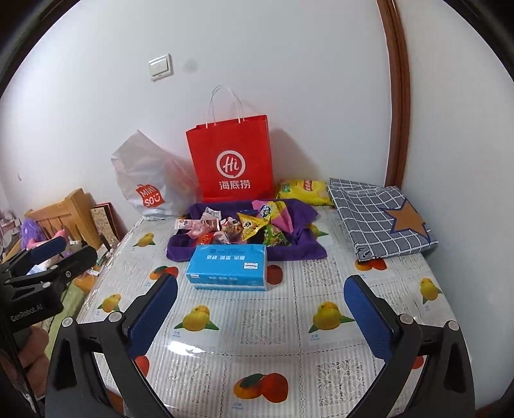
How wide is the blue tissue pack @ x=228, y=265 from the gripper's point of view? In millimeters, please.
94
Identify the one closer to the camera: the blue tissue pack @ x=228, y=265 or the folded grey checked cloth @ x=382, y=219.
blue tissue pack
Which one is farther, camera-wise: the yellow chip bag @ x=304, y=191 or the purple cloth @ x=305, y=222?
yellow chip bag
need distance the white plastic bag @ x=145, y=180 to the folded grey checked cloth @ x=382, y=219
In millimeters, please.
700
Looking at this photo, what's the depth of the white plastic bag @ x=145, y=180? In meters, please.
0.51
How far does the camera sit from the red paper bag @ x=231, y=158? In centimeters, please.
53
